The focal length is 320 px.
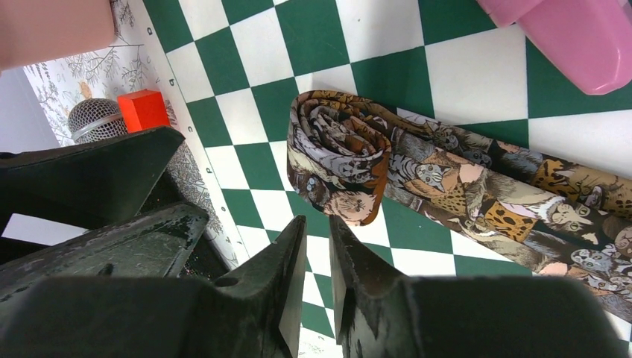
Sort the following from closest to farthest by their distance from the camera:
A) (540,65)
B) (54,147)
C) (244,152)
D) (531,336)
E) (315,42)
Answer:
(531,336)
(540,65)
(315,42)
(244,152)
(54,147)

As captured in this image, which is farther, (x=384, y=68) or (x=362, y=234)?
(x=362, y=234)

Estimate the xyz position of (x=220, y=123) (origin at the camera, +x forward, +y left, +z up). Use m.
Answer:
(0.236, 0.072, 0.043)

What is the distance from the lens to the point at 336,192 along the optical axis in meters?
0.15

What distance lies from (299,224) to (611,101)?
0.401 ft

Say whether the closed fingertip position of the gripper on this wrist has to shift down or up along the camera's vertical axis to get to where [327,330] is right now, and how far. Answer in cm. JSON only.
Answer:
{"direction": "down", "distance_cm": 11.3}

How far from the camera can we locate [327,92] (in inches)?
6.64

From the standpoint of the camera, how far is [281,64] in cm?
18.4

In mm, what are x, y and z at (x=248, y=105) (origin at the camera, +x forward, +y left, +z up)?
(212, 46, 51)

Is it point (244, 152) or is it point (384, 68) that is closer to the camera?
point (384, 68)

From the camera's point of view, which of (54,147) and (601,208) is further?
(54,147)

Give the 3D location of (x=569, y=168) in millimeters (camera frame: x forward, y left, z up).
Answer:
(126, -99, 6)

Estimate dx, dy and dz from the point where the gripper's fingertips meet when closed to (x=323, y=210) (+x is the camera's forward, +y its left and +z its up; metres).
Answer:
(0.011, -0.003, 0.004)

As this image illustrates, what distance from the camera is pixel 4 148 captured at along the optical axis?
1.565 feet

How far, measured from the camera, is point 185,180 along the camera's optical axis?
0.30 m

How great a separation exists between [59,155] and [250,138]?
10.7cm

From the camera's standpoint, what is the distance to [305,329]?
1.005 ft

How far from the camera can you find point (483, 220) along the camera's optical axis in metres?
0.15

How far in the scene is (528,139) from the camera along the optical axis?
0.13m

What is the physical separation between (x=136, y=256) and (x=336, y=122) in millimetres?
101

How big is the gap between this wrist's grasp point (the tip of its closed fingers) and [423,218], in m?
0.07

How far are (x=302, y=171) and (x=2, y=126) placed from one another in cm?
55.6

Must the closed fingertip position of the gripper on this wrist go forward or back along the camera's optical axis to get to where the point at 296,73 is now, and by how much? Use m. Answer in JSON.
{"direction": "forward", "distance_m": 0.031}

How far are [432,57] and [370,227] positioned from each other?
10.5cm

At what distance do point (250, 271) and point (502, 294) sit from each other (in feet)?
0.21

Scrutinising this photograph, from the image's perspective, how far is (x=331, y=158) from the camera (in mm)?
139

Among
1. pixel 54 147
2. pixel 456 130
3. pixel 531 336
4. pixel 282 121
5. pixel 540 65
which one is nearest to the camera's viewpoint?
pixel 531 336
